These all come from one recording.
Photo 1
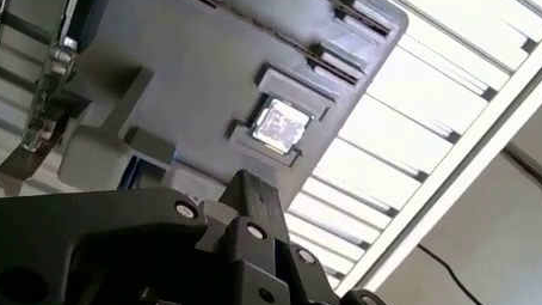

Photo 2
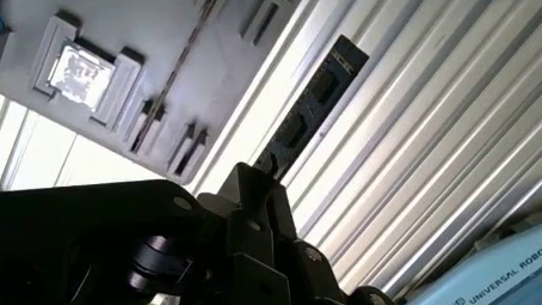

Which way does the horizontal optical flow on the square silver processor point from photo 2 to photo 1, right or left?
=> right
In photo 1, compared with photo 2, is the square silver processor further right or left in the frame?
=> right
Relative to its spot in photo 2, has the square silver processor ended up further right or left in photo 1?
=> right
